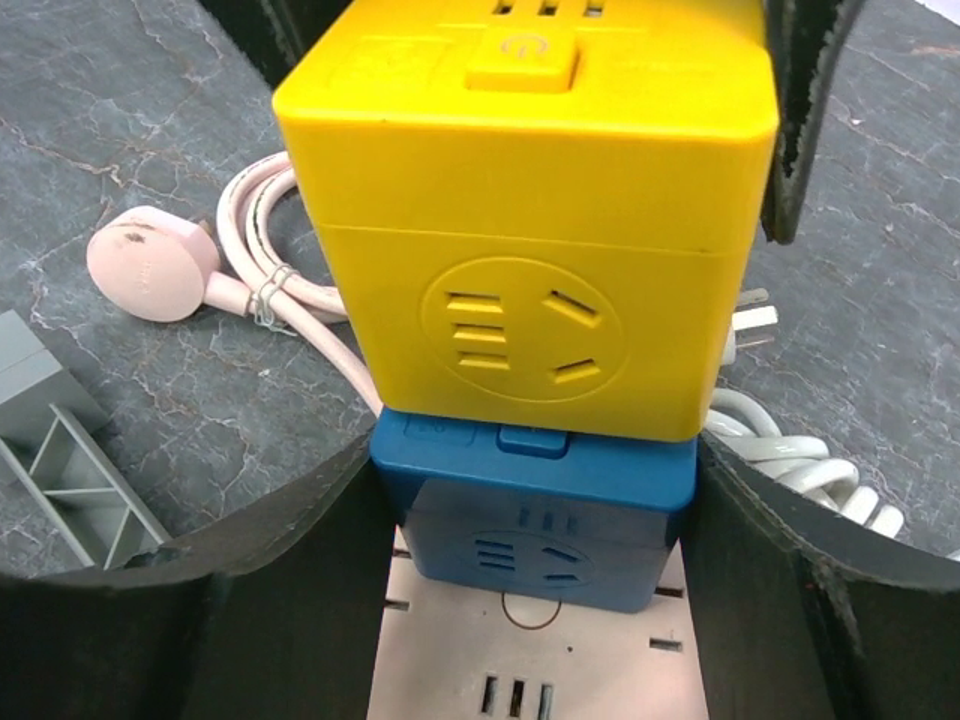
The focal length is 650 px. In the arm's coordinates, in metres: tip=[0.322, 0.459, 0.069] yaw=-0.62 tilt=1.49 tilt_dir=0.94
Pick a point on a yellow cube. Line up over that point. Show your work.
Yellow cube: pixel (527, 138)
Spot straight below the gripper: (537, 435)
Offset right in the picture: about -0.013 m
Offset up in the picture: about -0.011 m (measured in the arm's xy plane; from this camera angle, the point appears above the landing spot)
Picture right, in the arm's axes = (cos(yaw), sin(yaw)) = (cos(-0.62), sin(-0.62)) = (0.814, -0.581)
Picture up, in the arm's axes = (-sin(yaw), cos(yaw)) = (0.581, 0.814)
Move = offset right * picture right + offset up * picture up = -0.013 * (0.814, -0.581) + (-0.011) * (0.581, 0.814) = (-0.017, -0.001) m
Target = tip + move = (0.322, 0.459) + (-0.017, -0.001) = (0.305, 0.458) m
Distance to move = sqrt((-0.017)^2 + (-0.001)^2) = 0.017 m
Already lined up (within 0.02 m)? 0.017 < 0.02, so yes
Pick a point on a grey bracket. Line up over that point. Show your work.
Grey bracket: pixel (6, 408)
Spot straight below the gripper: (537, 435)
Offset right in the picture: about -0.140 m
Offset up in the picture: about 0.018 m
Picture right, in the arm's axes = (cos(yaw), sin(yaw)) = (cos(-0.62), sin(-0.62)) = (0.814, -0.581)
Picture up, in the arm's axes = (-sin(yaw), cos(yaw)) = (0.581, 0.814)
Move = offset right * picture right + offset up * picture up = -0.140 * (0.814, -0.581) + 0.018 * (0.581, 0.814) = (-0.104, 0.096) m
Target = tip + move = (0.322, 0.459) + (-0.104, 0.096) = (0.218, 0.555) m
Distance to move = sqrt((-0.104)^2 + 0.096^2) = 0.142 m
Already lined up (within 0.02 m)? 0.142 >= 0.02, so no
